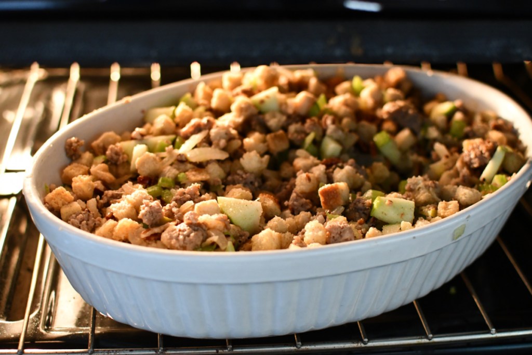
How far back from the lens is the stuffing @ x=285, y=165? 596 mm or so.
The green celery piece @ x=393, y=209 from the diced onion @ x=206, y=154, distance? Roughly 121 mm in a straight line.
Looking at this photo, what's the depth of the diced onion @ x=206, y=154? Somewhere near 576 mm.
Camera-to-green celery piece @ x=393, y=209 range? I'd say 539 mm.
